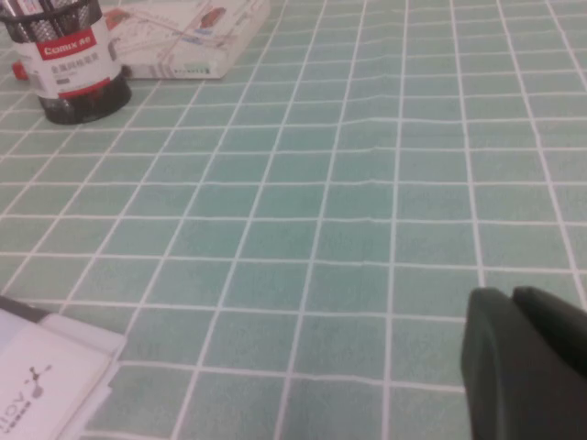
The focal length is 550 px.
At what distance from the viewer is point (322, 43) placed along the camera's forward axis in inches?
22.48

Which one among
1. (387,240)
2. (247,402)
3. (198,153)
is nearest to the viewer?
(247,402)

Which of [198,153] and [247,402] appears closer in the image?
[247,402]

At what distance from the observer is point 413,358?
0.27m

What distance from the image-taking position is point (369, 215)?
35.4 cm

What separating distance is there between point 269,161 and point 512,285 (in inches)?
7.85

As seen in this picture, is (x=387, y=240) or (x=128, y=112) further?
(x=128, y=112)

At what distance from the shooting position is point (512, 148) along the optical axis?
384 mm

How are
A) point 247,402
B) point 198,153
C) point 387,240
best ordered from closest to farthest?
point 247,402 → point 387,240 → point 198,153

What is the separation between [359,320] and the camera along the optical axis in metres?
0.29

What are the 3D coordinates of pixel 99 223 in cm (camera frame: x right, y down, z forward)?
(-13.2, -0.2, 39.3)

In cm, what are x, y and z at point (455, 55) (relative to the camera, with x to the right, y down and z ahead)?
(15.2, -15.4, 50.3)

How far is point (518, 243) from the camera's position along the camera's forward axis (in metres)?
0.32

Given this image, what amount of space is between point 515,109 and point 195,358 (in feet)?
0.99

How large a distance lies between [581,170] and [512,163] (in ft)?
0.14

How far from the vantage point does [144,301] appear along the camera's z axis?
0.33m

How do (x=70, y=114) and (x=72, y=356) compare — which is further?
(x=70, y=114)

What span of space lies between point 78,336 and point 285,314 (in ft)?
0.36

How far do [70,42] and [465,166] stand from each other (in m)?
0.33

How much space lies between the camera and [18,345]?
289 mm

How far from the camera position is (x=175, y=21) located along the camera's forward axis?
0.63 m

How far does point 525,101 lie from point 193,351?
0.31 meters

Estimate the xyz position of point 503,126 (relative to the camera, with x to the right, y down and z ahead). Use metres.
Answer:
(0.158, -0.073, 0.406)
